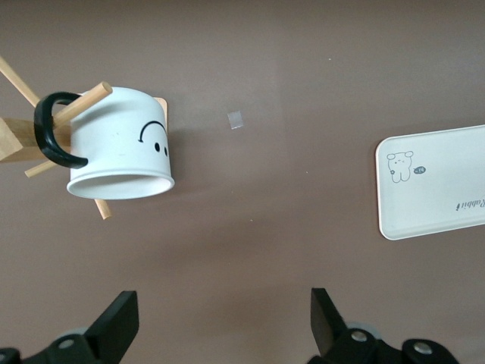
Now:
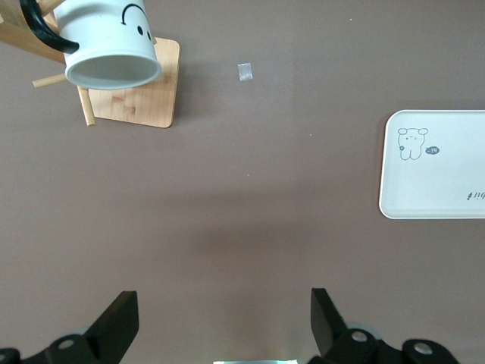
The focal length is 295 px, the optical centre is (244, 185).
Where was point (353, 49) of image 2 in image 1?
[336, 86]
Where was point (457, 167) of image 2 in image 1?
[443, 182]
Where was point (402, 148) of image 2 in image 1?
[392, 172]
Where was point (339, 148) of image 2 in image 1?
[335, 180]
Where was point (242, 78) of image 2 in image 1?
[233, 126]
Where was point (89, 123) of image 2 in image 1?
[105, 217]
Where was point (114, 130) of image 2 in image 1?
hidden
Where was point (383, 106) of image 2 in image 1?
[370, 136]
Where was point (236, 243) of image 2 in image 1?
[248, 289]
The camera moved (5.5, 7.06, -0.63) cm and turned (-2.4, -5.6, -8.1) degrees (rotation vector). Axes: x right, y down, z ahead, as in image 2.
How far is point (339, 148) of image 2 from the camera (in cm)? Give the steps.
Match in image 1: (335, 180)
Lens distortion: small
With the camera's turn undone = (335, 180) rotated by (2.4, 5.6, 8.1) degrees = (368, 183)
Shift in y = 183 − 148 = 35 px
Pixels from centre = 183 − 185 = -2 px
Depth = (focal length × move down − pixels from centre × move ahead) / shift = (295 × 7.06 − (-2) × (-0.63)) / 35 = (2082.7 − 1.26) / 35 = 2081.44 / 35 = 59.5 cm
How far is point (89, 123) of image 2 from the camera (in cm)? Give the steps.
Match in image 1: (105, 217)
Lens distortion: small
With the camera's turn undone = (105, 217) rotated by (2.4, 5.6, 8.1) degrees = (137, 186)
Shift in y = 186 − 123 = 63 px
Pixels from centre = 186 − 185 = 1 px
Depth = (focal length × move down − pixels from centre × move ahead) / shift = (295 × 7.06 − 1 × (-0.63)) / 63 = (2082.7 − (-0.63)) / 63 = 2083.33 / 63 = 33.1 cm
